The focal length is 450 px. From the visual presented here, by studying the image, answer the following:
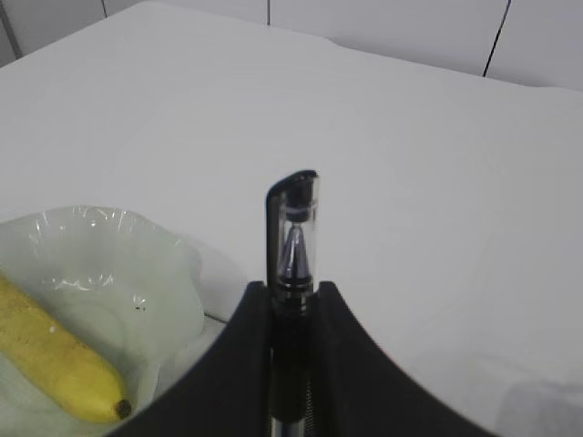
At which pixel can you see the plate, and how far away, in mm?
(117,264), 397 mm

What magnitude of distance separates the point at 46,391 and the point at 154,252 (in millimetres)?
127

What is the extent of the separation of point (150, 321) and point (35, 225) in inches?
5.16

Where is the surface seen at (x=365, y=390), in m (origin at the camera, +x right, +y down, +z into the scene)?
(0.011, 0.030, 0.071)

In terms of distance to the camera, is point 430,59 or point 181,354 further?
point 430,59

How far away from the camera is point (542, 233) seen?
18.15 inches

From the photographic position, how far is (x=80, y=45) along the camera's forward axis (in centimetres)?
78.2

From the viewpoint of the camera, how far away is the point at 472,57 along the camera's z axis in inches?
28.02

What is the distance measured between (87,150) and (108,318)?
260 millimetres

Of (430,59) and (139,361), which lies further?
(430,59)

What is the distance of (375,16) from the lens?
74.3cm

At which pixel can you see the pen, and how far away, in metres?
(295, 228), 0.109 metres

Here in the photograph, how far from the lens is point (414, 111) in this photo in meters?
0.636

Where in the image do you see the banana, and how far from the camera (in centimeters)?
[56,359], 30.4 centimeters

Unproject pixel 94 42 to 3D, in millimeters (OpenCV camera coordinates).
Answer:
(-351, -281, 795)

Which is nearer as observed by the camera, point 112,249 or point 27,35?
point 112,249

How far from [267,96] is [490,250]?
38.1 centimetres

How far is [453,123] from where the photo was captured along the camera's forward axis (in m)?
0.613

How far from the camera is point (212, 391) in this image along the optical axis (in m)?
0.071

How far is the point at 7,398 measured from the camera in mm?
322
